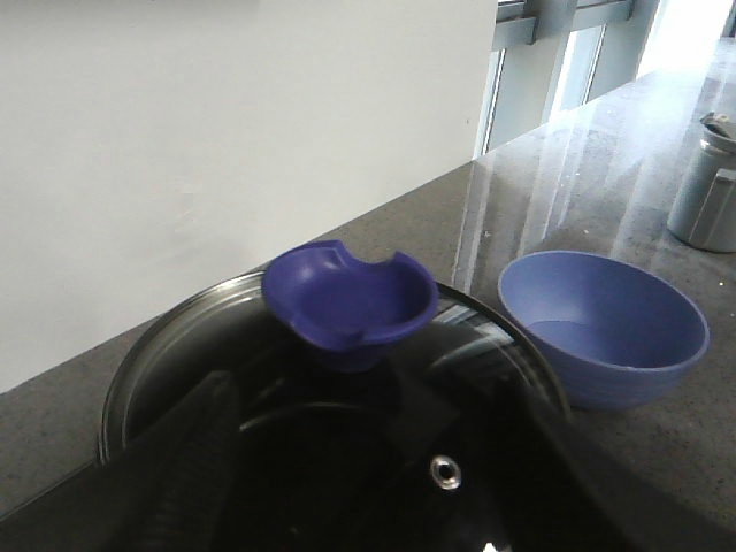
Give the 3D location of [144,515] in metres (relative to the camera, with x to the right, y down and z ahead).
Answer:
(-0.027, 0.031, 0.068)

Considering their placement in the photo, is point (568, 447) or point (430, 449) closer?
point (568, 447)

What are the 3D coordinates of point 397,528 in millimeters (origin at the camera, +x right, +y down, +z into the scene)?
(8, 79, 163)

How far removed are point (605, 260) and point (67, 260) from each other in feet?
1.354

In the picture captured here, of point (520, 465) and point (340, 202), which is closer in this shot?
point (520, 465)

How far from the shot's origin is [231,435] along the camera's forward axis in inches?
4.04

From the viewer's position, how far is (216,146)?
0.456 metres

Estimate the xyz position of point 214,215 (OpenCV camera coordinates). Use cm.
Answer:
(-13.1, -3.2, 48.1)

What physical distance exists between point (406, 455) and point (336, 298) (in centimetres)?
5.9

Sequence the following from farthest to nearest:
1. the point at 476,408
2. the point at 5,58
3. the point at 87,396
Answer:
the point at 87,396, the point at 5,58, the point at 476,408

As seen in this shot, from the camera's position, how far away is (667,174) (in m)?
0.845

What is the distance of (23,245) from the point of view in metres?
0.364

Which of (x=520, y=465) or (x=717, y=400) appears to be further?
(x=717, y=400)

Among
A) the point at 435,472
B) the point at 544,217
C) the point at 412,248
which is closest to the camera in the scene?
the point at 435,472

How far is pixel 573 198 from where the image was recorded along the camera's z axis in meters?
0.749

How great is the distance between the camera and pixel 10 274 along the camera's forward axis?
36.4 cm

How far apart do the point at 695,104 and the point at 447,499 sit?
1.289 m

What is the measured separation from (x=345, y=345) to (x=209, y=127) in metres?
0.319

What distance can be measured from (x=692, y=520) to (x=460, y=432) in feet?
0.417

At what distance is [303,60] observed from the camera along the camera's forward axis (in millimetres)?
496

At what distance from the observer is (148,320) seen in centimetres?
46.5

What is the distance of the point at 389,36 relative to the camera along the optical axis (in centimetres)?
57.7

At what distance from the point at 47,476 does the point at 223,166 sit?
252 mm
